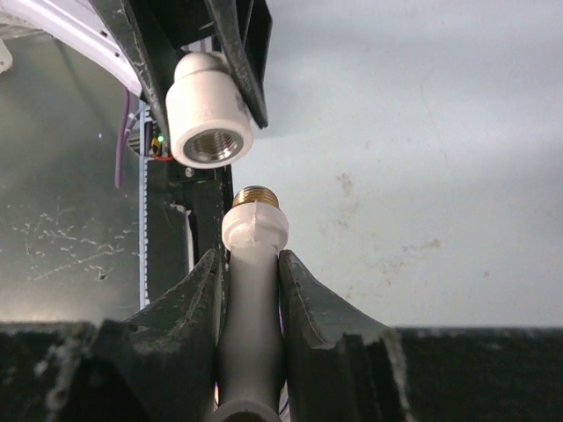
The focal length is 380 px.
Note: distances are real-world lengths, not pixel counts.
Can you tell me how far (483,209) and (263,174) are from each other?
307 millimetres

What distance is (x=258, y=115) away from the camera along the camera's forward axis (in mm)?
180

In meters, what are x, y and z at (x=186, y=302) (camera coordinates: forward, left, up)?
(0.091, 0.023, -0.022)

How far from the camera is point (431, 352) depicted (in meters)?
0.03

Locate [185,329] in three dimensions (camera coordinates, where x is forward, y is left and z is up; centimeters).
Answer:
(7.5, 2.0, -2.4)

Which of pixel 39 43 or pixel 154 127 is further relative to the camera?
pixel 39 43

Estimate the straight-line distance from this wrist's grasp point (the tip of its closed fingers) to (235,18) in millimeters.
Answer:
105

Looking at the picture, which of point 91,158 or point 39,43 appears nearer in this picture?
point 91,158

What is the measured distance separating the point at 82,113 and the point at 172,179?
0.709ft

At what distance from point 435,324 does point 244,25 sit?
0.44 metres

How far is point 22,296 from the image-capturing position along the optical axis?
529mm

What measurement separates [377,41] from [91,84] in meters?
0.49

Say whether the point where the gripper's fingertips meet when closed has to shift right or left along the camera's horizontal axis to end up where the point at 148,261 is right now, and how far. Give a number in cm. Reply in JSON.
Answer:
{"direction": "left", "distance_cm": 18.0}

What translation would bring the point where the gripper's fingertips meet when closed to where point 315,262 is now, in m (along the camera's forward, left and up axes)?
(0.375, -0.058, -0.052)

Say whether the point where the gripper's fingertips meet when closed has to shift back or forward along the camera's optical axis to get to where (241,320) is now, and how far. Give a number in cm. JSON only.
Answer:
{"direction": "back", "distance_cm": 3.7}

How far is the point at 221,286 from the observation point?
126 mm

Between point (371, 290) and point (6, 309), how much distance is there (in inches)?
20.69

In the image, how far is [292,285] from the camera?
10.5 centimetres

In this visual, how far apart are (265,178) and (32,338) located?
21.13 inches

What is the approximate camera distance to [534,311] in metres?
0.49

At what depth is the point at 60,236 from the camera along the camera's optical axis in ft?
1.82

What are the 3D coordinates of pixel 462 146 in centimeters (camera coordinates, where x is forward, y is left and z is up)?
(56.3, -25.8, 9.3)

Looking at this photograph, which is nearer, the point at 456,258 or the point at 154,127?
the point at 456,258

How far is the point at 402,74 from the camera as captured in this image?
0.60m

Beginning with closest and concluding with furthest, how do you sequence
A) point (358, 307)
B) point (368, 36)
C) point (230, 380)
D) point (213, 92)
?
point (230, 380)
point (213, 92)
point (358, 307)
point (368, 36)

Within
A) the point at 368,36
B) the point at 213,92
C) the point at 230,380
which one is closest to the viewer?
the point at 230,380

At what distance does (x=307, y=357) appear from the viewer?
0.204ft
